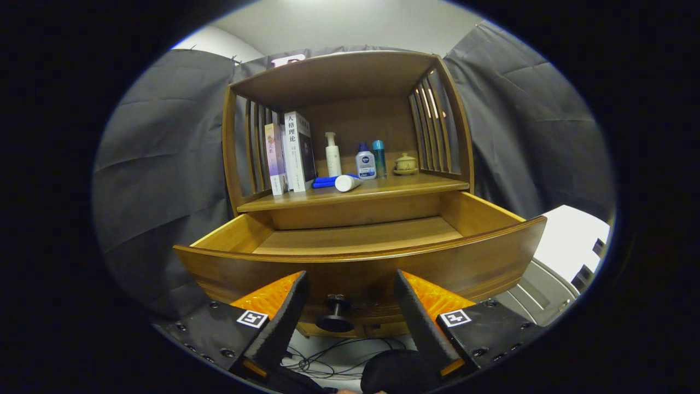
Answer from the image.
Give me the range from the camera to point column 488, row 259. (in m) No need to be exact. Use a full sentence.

Relative to the camera, point column 488, row 259 sits at a depth of 0.13 m.

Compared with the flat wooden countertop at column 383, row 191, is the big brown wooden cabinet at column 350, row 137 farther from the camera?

yep

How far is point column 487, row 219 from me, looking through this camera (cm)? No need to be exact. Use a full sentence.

Measured from the camera, point column 487, row 219 is 23 cm away.

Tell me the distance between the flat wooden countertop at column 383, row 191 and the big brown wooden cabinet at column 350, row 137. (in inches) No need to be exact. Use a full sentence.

Taking depth into account, the flat wooden countertop at column 383, row 191 and the big brown wooden cabinet at column 350, row 137 are 16 in apart.

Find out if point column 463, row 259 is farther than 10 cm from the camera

yep

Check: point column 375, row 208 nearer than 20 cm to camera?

nope

